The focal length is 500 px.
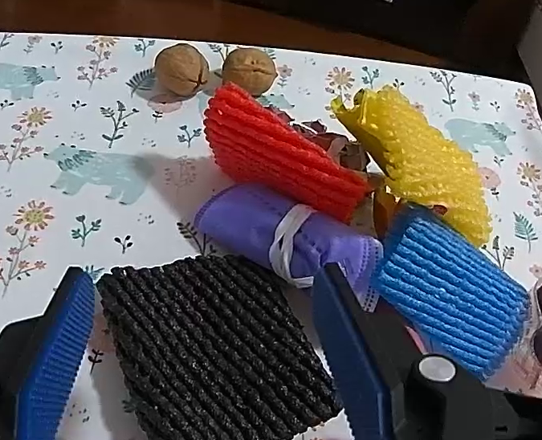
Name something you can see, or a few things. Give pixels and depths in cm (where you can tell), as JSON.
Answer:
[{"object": "purple mask", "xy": [275, 234], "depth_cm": 22.6}, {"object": "black foam net", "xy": [219, 363]}]

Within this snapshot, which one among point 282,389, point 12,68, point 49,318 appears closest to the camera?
point 49,318

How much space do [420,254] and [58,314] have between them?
0.513ft

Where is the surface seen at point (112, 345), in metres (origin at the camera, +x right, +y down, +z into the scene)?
(-0.069, 0.058, 0.210)

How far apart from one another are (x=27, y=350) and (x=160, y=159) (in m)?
0.215

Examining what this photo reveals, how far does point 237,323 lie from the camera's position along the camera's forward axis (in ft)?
0.700

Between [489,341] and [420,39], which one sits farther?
[420,39]

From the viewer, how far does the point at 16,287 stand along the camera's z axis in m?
0.216

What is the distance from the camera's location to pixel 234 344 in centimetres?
20.6

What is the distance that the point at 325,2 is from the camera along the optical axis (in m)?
1.356

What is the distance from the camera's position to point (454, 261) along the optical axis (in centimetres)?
21.4

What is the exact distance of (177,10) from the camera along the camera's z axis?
139.1cm

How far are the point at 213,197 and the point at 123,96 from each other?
0.394ft

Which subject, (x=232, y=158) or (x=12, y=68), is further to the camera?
(x=12, y=68)

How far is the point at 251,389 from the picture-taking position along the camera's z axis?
0.193 metres

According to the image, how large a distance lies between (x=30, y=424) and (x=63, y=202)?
20.3 centimetres

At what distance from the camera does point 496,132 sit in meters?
0.365

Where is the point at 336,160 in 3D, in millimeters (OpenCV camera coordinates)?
(33, -29, 244)
